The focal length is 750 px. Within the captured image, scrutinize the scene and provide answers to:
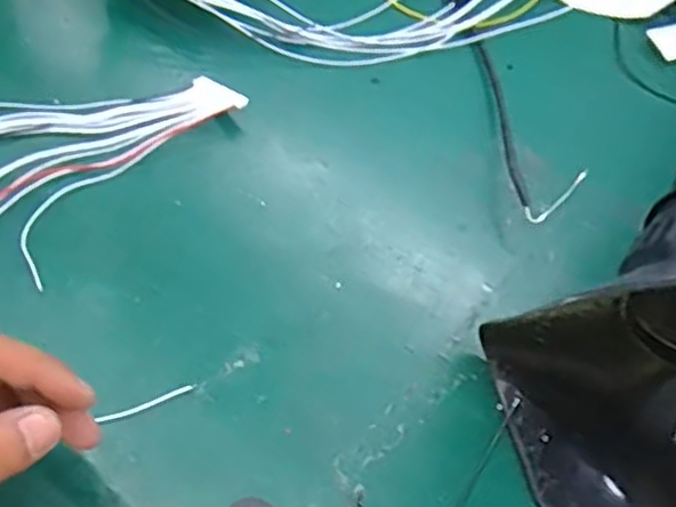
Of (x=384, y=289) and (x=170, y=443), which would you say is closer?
(x=170, y=443)

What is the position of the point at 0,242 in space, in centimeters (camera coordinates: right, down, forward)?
(-19.0, -0.8, 39.6)

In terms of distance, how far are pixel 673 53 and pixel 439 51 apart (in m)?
0.15

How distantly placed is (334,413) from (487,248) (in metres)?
0.14

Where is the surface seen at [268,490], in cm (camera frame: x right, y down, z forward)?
(-3.4, 11.6, 35.9)

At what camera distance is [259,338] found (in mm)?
401

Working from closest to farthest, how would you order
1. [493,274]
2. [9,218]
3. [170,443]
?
[170,443] → [9,218] → [493,274]

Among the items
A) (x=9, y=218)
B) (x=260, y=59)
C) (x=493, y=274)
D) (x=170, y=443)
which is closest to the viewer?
(x=170, y=443)

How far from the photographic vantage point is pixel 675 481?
379 millimetres

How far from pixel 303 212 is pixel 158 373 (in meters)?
0.13

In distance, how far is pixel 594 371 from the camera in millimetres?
393

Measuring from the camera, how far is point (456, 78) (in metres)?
0.52

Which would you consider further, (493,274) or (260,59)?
(260,59)

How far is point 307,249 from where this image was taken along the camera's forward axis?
1.431 ft

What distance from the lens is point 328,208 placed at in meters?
0.45

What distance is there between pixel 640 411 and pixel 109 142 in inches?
12.65

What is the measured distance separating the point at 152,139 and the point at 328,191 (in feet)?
0.37

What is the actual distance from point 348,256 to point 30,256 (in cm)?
18.1

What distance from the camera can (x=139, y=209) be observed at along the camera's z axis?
0.43 m

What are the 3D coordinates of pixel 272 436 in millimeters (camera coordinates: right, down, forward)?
(-34, 93, 375)

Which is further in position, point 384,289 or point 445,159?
point 445,159

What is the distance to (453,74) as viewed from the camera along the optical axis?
0.52m

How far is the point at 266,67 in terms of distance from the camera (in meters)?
0.50
